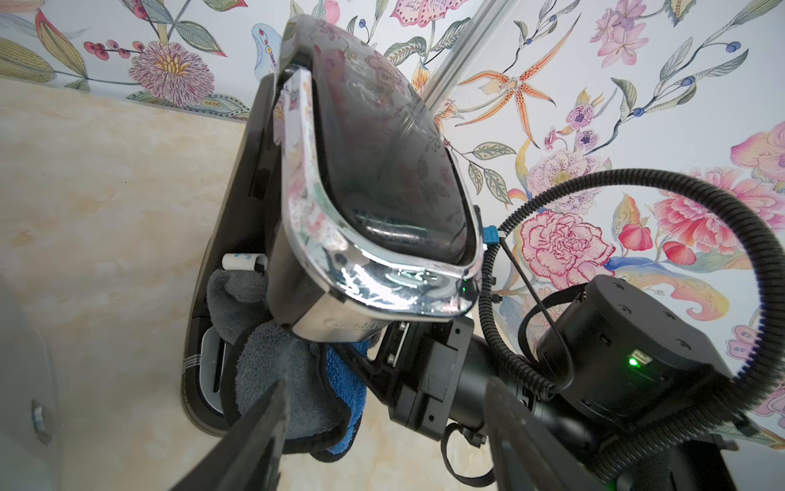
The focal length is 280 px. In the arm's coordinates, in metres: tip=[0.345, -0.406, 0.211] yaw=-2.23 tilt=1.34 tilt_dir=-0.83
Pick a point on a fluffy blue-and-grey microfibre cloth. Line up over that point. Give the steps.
Fluffy blue-and-grey microfibre cloth: pixel (292, 373)
Where the gripper would land: (241, 480)
Offset right in the image: about -0.010 m, after correcting for the viewing angle (in raw pixels, the point is right of the landing spot)
Offset up in the image: about 0.035 m
Image right, in the arm's axes = (cos(yaw), sin(yaw)) = (cos(-2.23), sin(-2.23)) = (-0.612, -0.790)
Image up, in the arm's axes = (-sin(yaw), cos(yaw)) = (0.790, -0.612)
Move = offset right * image right + offset up * image up = -0.010 * (-0.612, -0.790) + 0.035 * (0.790, -0.612) = (0.034, -0.014) m
New position = tip + move = (0.345, -0.406) + (0.034, -0.014) = (0.379, -0.420) m
Distance to move = sqrt(0.034^2 + (-0.014)^2) = 0.037 m
Lined up before moving (within 0.02 m)? 0.037 >= 0.02, so no
